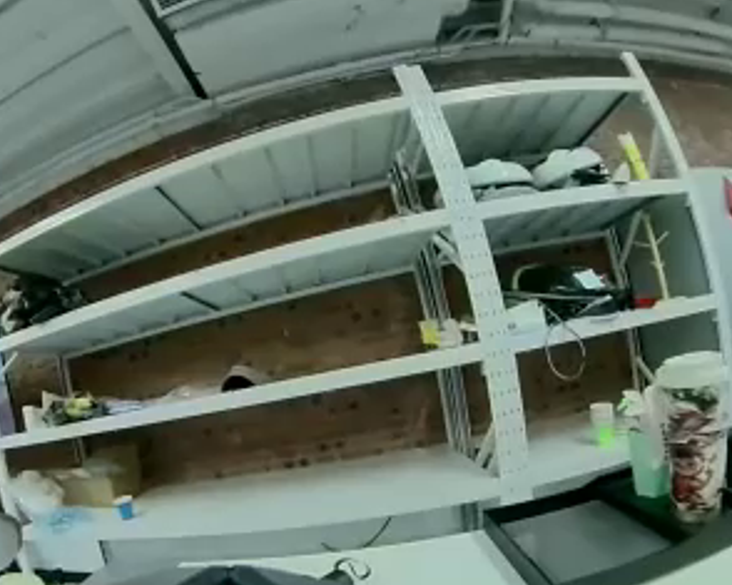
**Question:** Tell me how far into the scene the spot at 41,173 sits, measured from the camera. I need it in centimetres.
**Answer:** 172.7 centimetres.

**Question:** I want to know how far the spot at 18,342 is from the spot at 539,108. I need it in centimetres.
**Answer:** 224.9 centimetres.

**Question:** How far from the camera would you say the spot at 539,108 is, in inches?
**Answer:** 59.7 inches.

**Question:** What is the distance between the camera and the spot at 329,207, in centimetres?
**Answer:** 190.1 centimetres.

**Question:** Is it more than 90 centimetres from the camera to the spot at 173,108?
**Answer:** Yes.

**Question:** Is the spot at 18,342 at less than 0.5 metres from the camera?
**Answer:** No.

